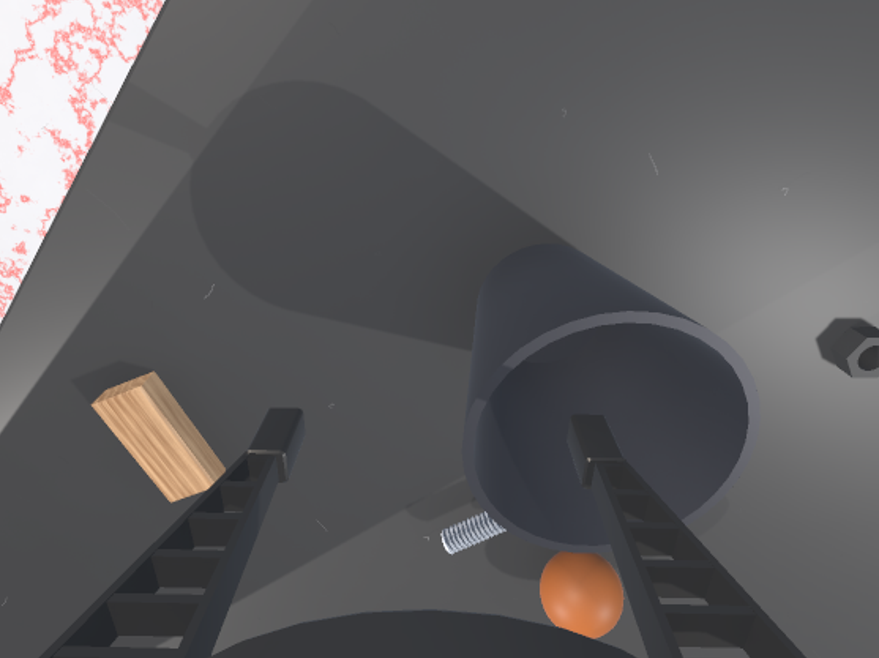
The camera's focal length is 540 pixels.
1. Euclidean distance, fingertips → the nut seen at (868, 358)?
About 21.1cm.
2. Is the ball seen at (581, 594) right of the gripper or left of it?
Right.
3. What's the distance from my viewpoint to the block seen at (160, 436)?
About 22.7cm.
